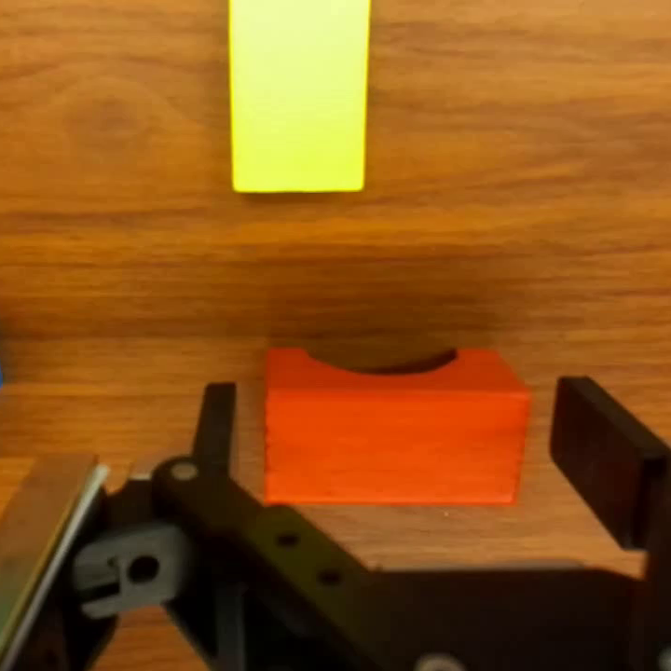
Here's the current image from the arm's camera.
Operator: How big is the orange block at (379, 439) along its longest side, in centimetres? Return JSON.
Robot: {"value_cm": 6.0}
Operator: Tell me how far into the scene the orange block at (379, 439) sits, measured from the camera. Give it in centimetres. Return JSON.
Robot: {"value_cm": 16.0}
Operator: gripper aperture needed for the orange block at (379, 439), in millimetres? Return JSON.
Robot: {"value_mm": 31}
